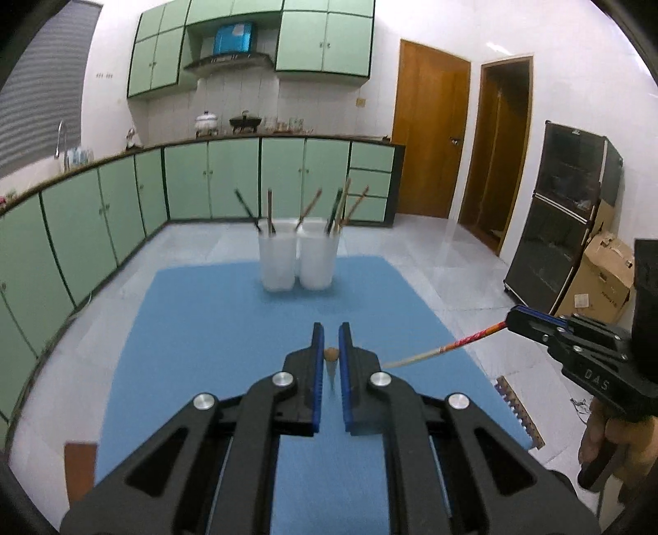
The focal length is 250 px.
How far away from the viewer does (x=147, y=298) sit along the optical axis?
1.382 ft

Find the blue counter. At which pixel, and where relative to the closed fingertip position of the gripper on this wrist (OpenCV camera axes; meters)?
(197,329), offset (-0.223, 0.065, 0.243)

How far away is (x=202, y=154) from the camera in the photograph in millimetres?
1804

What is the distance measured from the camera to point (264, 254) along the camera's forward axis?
0.447 meters

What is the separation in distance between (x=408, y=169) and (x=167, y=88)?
268.9 cm

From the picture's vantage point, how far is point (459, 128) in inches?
90.77

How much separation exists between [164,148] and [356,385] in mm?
2486

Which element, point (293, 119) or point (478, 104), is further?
point (478, 104)

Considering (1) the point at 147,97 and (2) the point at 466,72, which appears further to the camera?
(2) the point at 466,72

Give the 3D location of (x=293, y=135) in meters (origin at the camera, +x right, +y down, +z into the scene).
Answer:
(-0.304, -1.081, 1.820)

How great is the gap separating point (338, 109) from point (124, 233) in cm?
222.3

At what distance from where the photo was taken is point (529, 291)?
1.272 meters

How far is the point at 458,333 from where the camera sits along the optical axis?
114.7 cm

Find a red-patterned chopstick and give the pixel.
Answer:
(461, 343)

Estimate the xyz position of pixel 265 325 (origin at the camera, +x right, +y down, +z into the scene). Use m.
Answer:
(-0.108, 0.093, 0.406)

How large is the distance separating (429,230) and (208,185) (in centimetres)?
213.9

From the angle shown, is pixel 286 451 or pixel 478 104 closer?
pixel 286 451

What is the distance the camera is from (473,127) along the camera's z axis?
2197mm

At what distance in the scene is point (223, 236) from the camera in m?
1.888
